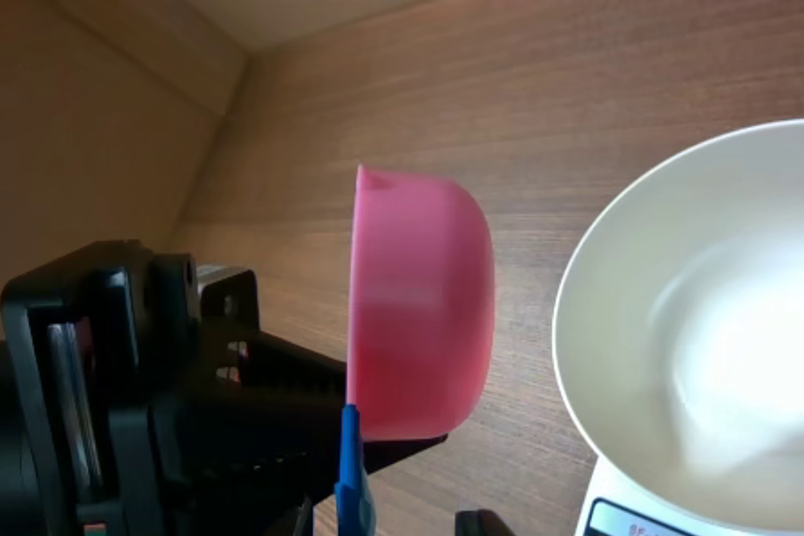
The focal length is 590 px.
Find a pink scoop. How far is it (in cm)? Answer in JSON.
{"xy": [423, 249], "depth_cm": 12.6}
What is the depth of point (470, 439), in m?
0.416
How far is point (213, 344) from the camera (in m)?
0.167
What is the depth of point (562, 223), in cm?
42.4
